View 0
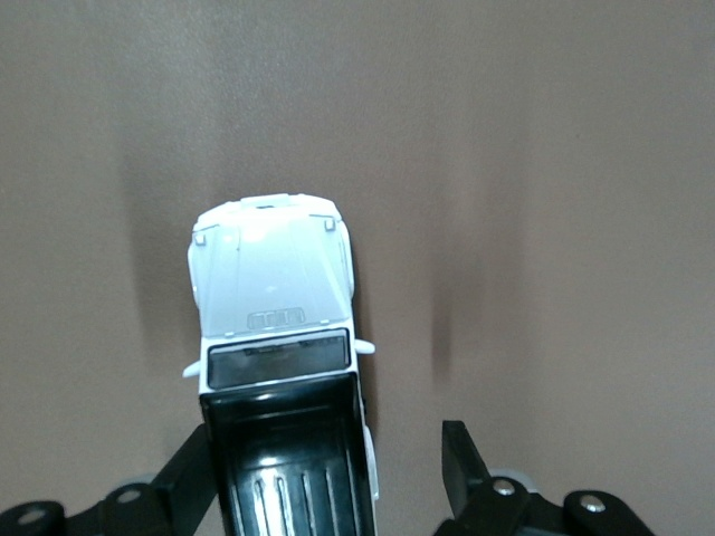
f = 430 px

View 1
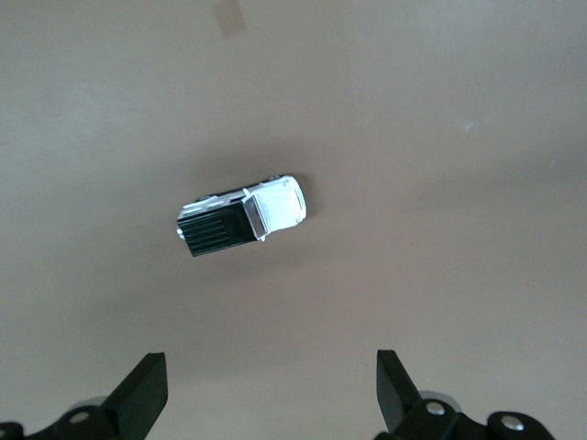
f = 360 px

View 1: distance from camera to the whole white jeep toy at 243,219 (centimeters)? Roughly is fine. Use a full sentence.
The depth of the whole white jeep toy at 243,219 is 34 cm.
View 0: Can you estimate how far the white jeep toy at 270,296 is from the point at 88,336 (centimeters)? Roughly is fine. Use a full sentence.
The segment joining the point at 88,336 and the white jeep toy at 270,296 has a length of 8 cm.
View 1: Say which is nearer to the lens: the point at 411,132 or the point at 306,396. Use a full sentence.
Between the point at 411,132 and the point at 306,396, the lens is nearest to the point at 411,132.
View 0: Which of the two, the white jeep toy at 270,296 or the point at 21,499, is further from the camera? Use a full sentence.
Between the white jeep toy at 270,296 and the point at 21,499, the object deeper in the scene is the point at 21,499.
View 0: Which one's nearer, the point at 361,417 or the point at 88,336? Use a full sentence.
Between the point at 361,417 and the point at 88,336, the one more in the foreground is the point at 361,417.
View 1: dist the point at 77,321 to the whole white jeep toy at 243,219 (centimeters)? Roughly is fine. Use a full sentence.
The real-world distance between the point at 77,321 and the whole white jeep toy at 243,219 is approximately 30 cm.
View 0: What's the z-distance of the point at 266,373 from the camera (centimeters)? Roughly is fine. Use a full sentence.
Measured from the camera, the point at 266,373 is 12 cm away.
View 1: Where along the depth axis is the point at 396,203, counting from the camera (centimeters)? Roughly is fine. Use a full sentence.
The camera is separated from the point at 396,203 by 37 cm.
